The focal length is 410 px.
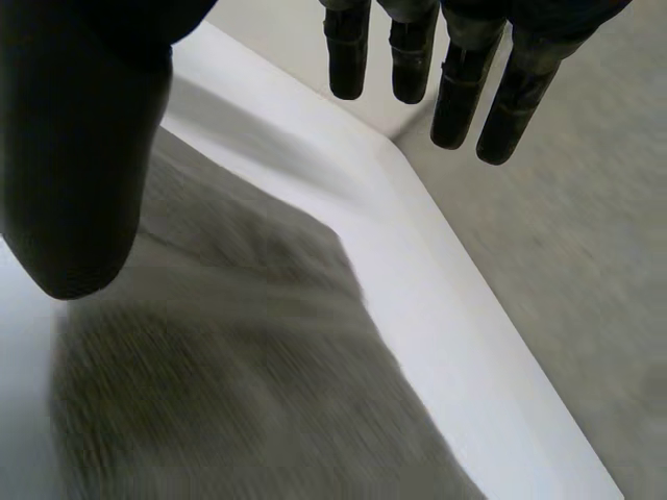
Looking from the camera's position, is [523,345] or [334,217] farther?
[523,345]

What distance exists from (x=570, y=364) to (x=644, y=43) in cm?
47.1

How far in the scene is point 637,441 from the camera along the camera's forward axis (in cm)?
50.1

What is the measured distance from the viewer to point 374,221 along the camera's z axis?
1.663 ft

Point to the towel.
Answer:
[260,396]

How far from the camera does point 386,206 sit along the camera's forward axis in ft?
1.878

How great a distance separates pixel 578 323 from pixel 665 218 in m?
0.174

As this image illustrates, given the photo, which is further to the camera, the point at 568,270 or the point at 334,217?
the point at 568,270

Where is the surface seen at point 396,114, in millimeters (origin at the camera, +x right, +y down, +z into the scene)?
(132, -262, 812)

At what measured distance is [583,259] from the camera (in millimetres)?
582

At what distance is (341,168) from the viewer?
54.9 centimetres

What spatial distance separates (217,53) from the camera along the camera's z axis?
50.8 centimetres

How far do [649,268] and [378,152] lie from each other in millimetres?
434

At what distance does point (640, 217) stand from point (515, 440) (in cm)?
36.1

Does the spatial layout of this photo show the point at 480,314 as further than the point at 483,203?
No

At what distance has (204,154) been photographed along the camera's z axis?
0.338 m

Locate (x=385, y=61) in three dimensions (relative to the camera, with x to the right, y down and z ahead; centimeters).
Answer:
(9.6, -32.0, 70.9)

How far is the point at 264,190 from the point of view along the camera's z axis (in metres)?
0.369
